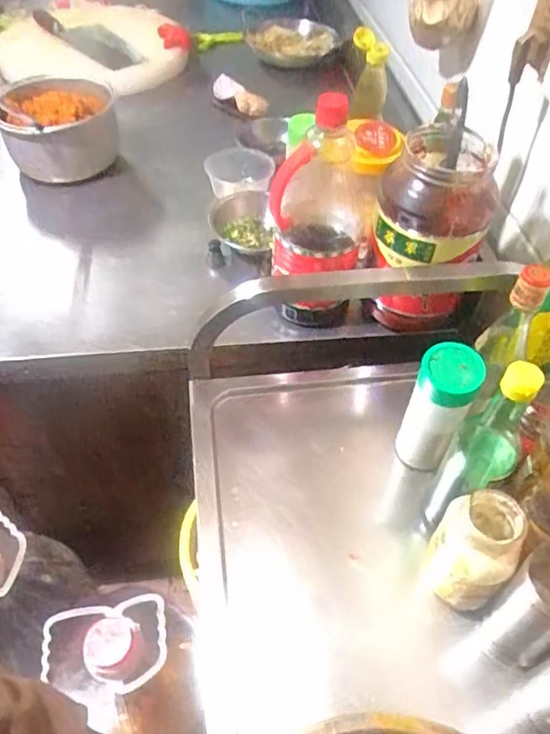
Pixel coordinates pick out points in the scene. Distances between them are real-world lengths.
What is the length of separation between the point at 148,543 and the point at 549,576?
83.4 centimetres

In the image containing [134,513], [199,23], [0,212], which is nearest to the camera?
[0,212]

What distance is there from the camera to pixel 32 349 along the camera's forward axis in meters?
0.763

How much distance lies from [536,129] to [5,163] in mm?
842

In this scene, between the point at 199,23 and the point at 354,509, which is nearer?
the point at 354,509

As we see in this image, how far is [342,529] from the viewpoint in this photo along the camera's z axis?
88.3cm

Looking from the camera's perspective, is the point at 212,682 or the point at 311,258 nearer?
the point at 311,258

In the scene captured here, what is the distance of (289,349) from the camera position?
32.04 inches

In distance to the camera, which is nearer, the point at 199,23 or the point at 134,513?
the point at 134,513

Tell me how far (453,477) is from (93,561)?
84.8 centimetres

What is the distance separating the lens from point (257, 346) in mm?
804

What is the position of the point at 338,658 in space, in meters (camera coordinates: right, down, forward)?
(0.113, 0.518, 1.046)

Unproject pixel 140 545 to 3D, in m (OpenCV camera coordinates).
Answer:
(-0.271, 0.359, 1.182)

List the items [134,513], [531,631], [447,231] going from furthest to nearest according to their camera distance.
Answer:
1. [134,513]
2. [447,231]
3. [531,631]

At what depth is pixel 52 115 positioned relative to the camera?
929mm

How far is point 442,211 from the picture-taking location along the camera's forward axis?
683mm

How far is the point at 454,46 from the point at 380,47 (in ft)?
0.844

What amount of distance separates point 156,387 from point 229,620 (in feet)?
1.589

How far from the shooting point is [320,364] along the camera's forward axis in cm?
82.0

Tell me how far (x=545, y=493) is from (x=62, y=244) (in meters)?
0.818

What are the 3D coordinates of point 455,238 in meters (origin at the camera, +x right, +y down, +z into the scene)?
(0.211, -0.150, 0.689)

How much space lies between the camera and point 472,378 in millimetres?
583

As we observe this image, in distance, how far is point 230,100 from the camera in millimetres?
1314
